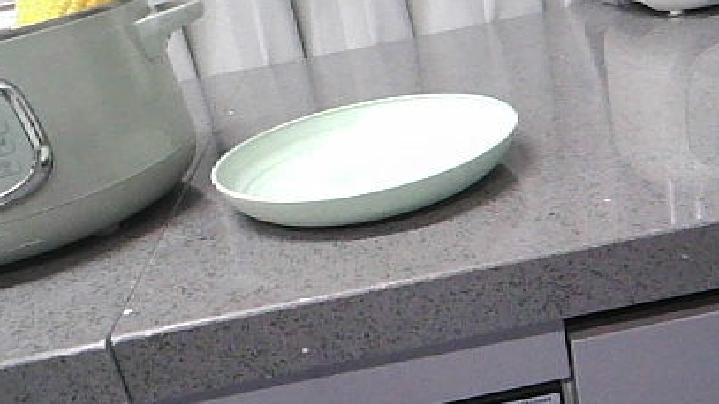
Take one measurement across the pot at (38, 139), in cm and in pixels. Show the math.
True span ≈ 12.8 cm
Edge pixels: (25, 26), (52, 247)
Apparent span = √((52 - 25)² + (247 - 26)²) = 223 px
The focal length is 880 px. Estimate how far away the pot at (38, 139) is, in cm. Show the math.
Distance from the camera = focal length · true span / apparent span = 880 · 12.8 / 223 = 50.5 cm
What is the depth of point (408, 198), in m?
0.49
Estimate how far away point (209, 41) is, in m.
1.02
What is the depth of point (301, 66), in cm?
99.1
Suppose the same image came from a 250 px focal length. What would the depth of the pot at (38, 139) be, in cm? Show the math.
Distance from the camera = focal length · true span / apparent span = 250 · 12.8 / 223 = 14.3 cm
